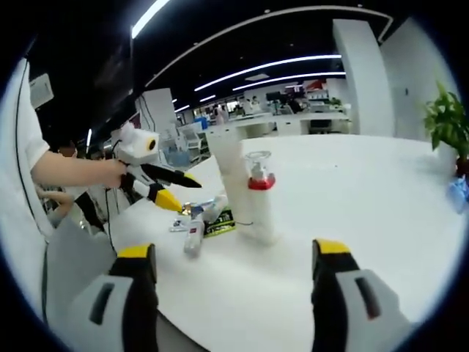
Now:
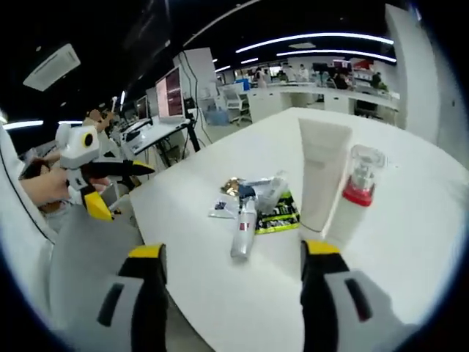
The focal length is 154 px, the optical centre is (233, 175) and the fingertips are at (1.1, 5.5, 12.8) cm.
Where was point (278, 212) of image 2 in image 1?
[221, 220]
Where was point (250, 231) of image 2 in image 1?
[197, 234]
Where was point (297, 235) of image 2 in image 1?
[238, 233]
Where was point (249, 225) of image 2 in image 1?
[196, 230]
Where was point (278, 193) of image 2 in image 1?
[220, 206]
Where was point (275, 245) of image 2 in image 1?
[220, 243]
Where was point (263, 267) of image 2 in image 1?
[212, 260]
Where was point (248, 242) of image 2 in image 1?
[196, 241]
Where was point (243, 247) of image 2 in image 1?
[192, 244]
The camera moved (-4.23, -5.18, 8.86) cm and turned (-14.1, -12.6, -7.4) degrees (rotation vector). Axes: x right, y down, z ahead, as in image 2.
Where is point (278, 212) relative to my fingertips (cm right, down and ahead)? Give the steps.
Same point in image 1: (221, 220)
Lens distortion: small
Without the rotation = (221, 220) rotated by (14.1, 12.6, 7.4) degrees = (252, 181)
Disparity in y = 181 − 212 = -31 px
Pixels from centre = 181 − 175 = 6 px
Depth = (focal length × move down − pixels from centre × move ahead) ÷ disparity = (154 × (-5.18) − 6 × 8.86) ÷ (-31) = (-797.72 − 53.16) ÷ (-31) = -850.88 ÷ (-31) = 27.4 cm
Right of the camera ≈ 8.4 cm
Down from the camera ≈ 6.9 cm
Offset = (right, down, depth) − fingertips = (8.4, 6.9, 27.4) − (1.1, 5.5, 12.8) = (7.3, 1.4, 14.6) cm
If I closed now, would that point be between the fingertips? no
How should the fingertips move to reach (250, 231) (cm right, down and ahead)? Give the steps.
Same point in image 1: (197, 234)
Lens distortion: small
Without the rotation = (197, 234) rotated by (14.1, 12.6, 7.4) degrees = (228, 190)
Disparity in y = 190 − 231 = -41 px
Pixels from centre = 190 − 175 = 15 px
Depth = (focal length × move down − pixels from centre × move ahead) ÷ disparity = (154 × (-5.18) − 15 × 8.86) ÷ (-41) = (-797.72 − 132.9) ÷ (-41) = -930.62 ÷ (-41) = 22.7 cm
Right of the camera ≈ 2.6 cm
Down from the camera ≈ 8.7 cm
Offset = (right, down, depth) − fingertips = (2.6, 8.7, 22.7) − (1.1, 5.5, 12.8) = (1.5, 3.2, 9.9) cm
If I closed now, would that point be between the fingertips? no
